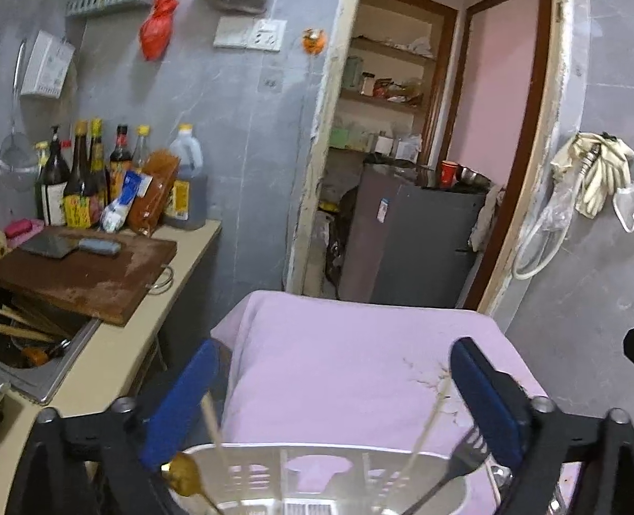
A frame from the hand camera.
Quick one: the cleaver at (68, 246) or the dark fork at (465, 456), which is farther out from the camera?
The cleaver.
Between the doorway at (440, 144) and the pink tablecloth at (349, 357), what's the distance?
1812 mm.
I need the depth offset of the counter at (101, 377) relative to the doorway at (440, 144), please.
-1534 mm.
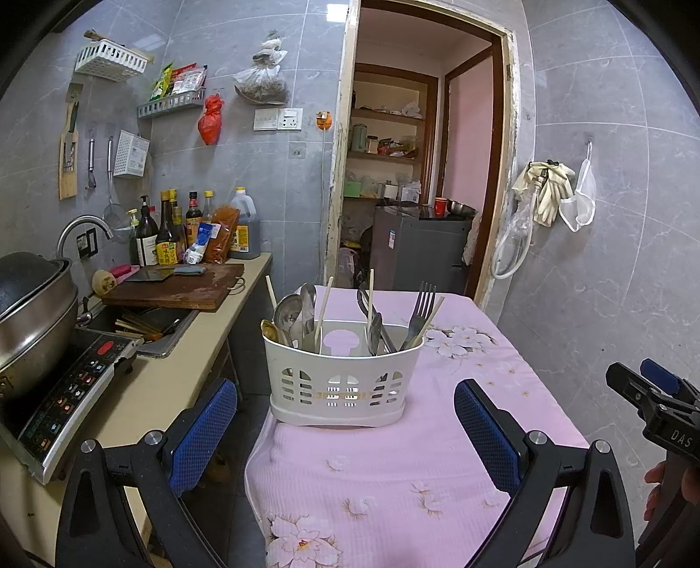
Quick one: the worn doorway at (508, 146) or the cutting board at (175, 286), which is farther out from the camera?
The worn doorway.
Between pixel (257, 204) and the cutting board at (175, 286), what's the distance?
448 mm.
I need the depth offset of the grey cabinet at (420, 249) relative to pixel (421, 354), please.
902 mm.
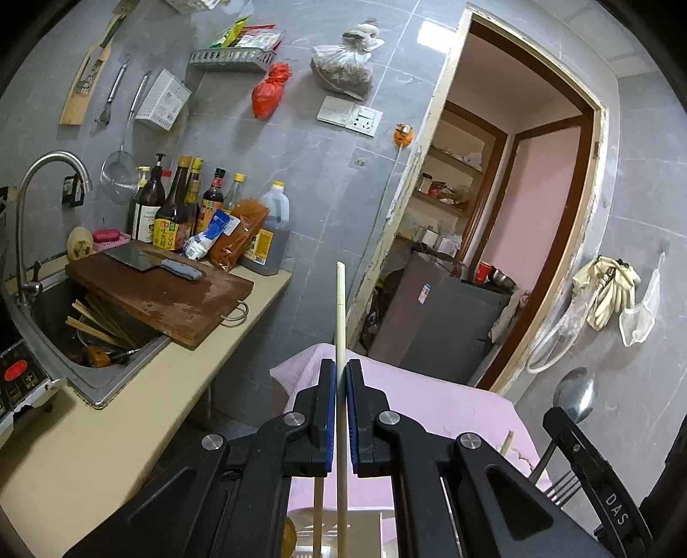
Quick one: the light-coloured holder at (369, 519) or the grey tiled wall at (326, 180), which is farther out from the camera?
The grey tiled wall.
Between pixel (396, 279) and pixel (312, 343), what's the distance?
1012 mm.
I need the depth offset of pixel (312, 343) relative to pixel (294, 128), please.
240 mm.
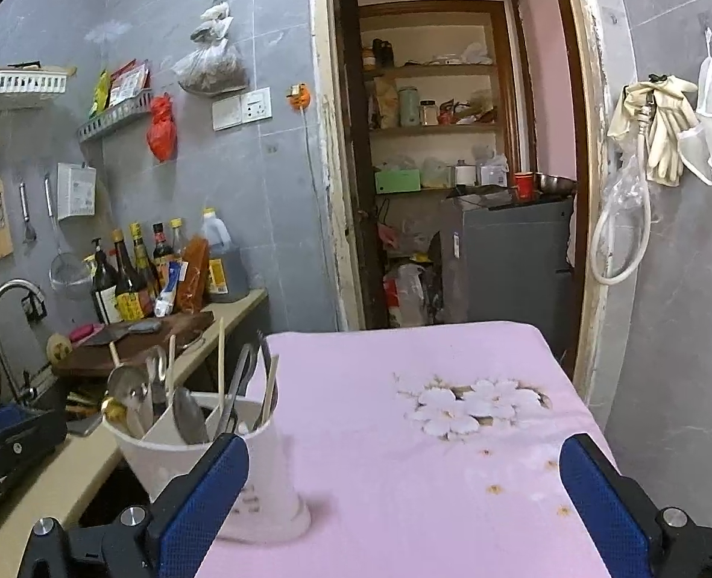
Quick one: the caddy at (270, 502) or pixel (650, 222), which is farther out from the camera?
Pixel (650, 222).
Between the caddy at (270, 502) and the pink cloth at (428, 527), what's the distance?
138 mm.
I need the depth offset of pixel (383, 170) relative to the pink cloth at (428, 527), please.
1716 mm.
